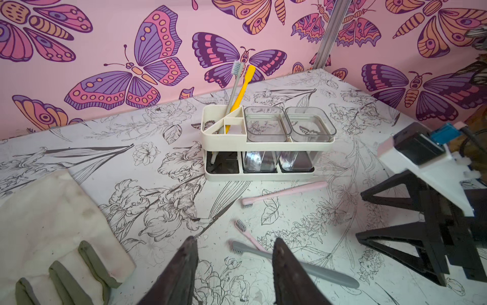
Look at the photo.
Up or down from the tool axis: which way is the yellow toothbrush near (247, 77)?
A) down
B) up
B
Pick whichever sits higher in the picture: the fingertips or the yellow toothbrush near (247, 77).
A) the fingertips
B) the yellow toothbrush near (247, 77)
B
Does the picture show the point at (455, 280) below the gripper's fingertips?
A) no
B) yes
B
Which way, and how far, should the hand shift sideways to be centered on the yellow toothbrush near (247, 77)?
Right 1.9 cm.
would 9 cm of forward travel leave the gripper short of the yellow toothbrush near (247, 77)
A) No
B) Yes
B
